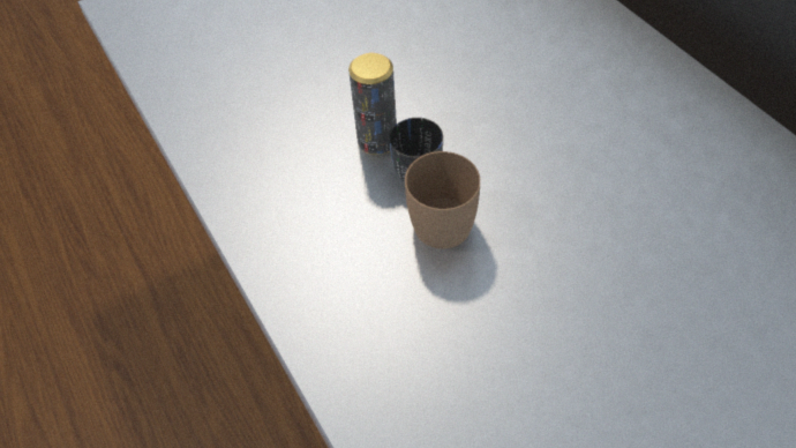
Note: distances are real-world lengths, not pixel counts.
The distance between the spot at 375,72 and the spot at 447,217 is 19.4 centimetres.
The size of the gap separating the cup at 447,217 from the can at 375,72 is 8.9 centimetres.
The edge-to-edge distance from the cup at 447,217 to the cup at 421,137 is 1.8 centimetres.
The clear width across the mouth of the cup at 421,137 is 6.3 centimetres.
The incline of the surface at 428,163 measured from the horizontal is 89°.
